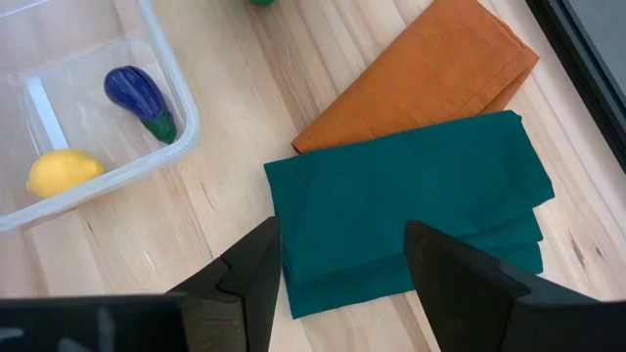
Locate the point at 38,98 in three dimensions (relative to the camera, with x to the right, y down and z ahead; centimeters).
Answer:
(-24.4, -7.3, 28.3)

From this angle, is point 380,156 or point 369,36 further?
point 369,36

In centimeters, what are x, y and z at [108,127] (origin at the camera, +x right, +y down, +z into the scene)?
(-18.1, -4.7, 28.3)

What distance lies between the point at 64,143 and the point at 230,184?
151 mm

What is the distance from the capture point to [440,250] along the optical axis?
0.279ft

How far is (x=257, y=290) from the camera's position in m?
0.07

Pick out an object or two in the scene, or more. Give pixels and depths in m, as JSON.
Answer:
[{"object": "dark green folded cloth", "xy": [411, 205], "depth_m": 0.272}]

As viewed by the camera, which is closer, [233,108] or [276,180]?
[276,180]

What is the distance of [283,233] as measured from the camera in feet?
0.85

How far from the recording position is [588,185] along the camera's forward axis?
306mm

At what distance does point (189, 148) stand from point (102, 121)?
0.12 metres

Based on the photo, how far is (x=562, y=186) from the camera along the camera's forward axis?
0.998ft

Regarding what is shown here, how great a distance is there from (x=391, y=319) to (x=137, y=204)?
243 mm

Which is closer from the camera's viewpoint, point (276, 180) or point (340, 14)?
point (276, 180)

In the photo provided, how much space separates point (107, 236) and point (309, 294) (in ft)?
0.59

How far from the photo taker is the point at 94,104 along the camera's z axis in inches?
11.25

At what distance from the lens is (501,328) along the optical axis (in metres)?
0.06

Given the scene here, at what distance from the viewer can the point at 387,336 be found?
273mm
